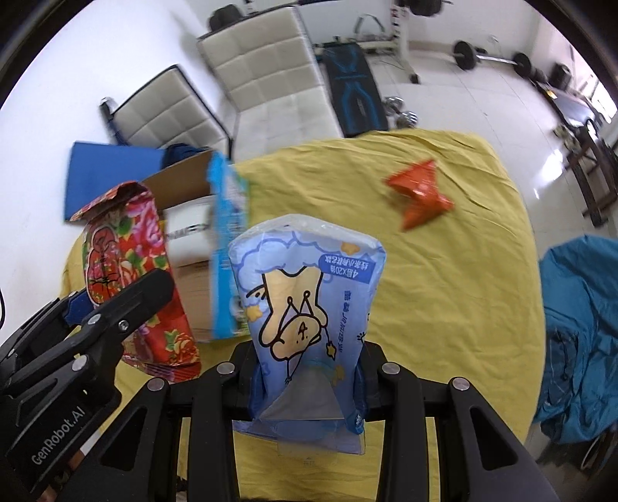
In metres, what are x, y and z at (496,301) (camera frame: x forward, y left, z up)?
(0.247, -0.257, -0.054)

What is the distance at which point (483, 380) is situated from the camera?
0.23 metres

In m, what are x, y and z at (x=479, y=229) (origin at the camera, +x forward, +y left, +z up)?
(0.272, -0.244, 0.045)

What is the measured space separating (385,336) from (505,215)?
0.26m

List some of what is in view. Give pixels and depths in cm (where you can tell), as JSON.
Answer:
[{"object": "yellow cloth", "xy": [443, 289], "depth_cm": 27.6}, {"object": "floral bag", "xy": [131, 270], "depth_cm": 11.2}, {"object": "box", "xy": [193, 285], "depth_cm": 36.8}, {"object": "teal beanbag", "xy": [579, 328]}, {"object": "small orange packet", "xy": [418, 193], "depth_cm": 27.0}, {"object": "blue cartoon-printed pack", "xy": [305, 301], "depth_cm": 8.9}]

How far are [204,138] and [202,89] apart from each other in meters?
0.22

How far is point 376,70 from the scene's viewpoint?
1.28 meters

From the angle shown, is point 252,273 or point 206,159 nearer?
point 252,273

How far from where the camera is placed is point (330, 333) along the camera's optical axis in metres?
0.09

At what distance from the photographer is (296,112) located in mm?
790

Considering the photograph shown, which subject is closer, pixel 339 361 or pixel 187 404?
pixel 187 404

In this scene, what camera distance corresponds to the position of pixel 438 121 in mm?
1075

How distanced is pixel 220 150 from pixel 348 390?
976 mm

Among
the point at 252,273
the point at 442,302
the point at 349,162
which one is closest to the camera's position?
the point at 252,273

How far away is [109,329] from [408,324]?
302 mm

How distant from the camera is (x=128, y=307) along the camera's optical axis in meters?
0.08

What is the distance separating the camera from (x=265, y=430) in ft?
0.30

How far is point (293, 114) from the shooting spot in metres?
0.79
